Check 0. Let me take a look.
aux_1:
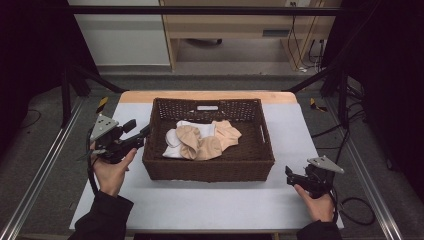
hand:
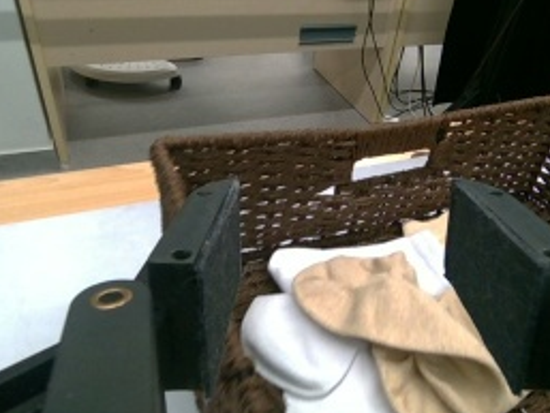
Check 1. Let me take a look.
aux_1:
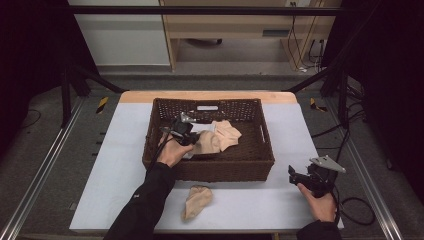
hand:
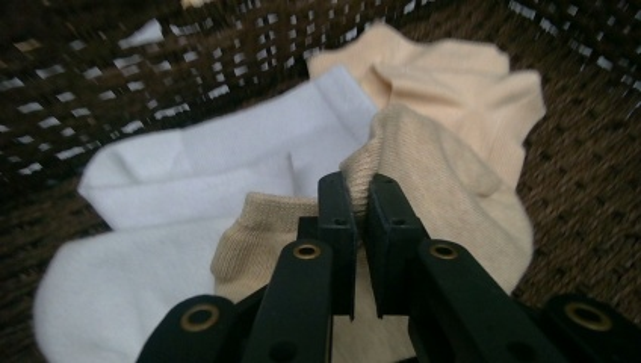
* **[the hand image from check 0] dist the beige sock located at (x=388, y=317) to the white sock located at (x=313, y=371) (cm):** 5.6
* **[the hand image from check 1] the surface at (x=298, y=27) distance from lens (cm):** 18.7
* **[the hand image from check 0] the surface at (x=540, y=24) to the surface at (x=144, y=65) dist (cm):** 146.4
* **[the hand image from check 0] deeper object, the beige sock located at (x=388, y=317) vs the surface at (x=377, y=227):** surface at (x=377, y=227)
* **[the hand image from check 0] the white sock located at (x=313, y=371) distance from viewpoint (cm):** 28.7
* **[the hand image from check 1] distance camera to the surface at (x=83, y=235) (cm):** 15.7
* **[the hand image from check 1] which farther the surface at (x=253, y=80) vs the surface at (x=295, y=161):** surface at (x=253, y=80)
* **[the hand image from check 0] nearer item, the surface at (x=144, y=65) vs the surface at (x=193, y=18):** surface at (x=193, y=18)
